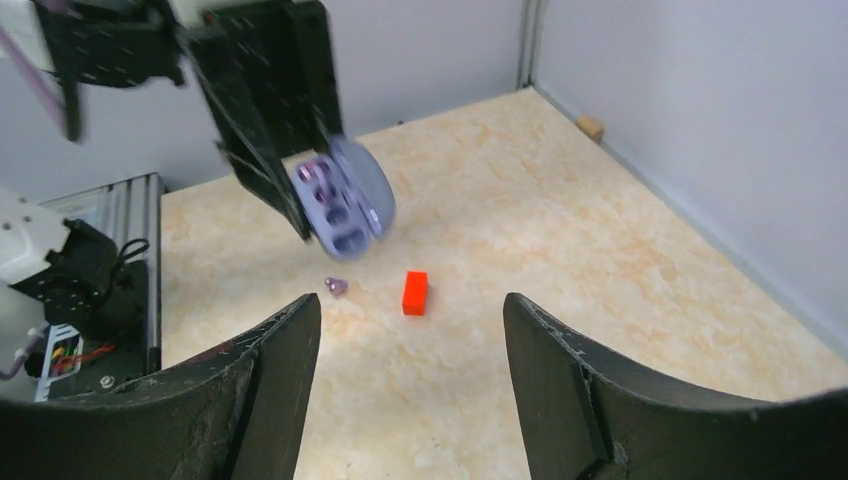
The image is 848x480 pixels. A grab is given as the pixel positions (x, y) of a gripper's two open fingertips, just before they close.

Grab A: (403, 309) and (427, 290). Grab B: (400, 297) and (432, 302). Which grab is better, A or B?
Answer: B

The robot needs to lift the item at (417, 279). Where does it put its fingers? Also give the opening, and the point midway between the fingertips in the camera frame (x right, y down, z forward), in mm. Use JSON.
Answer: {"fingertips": [[398, 295], [434, 298]], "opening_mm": 46, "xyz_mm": [-10, 67, 542]}

